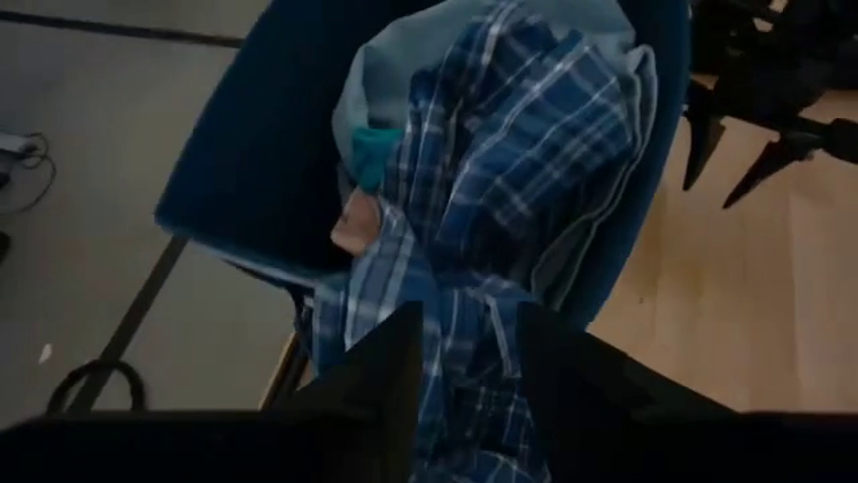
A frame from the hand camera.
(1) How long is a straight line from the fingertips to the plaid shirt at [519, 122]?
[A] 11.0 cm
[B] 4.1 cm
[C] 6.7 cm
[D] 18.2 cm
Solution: [D]
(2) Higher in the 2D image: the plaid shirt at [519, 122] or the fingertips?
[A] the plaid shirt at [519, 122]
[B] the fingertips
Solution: [A]
